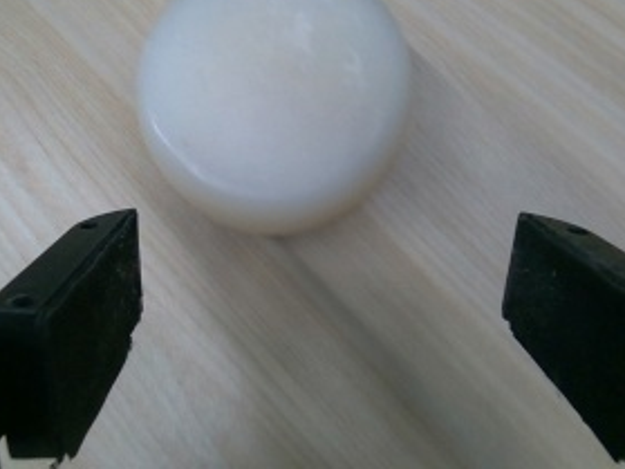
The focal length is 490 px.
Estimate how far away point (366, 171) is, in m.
0.106
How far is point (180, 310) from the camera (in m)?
0.137
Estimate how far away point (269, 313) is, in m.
0.135
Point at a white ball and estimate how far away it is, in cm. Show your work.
Position in the image: (274, 81)
Endpoints: (140, 95), (408, 95)
Size in pixels = 408 - 140 = 268 px
True size ≈ 6.0 cm
Distance = focal length · true size / size in pixels = 490 · 6.0 / 268 = 11.0 cm
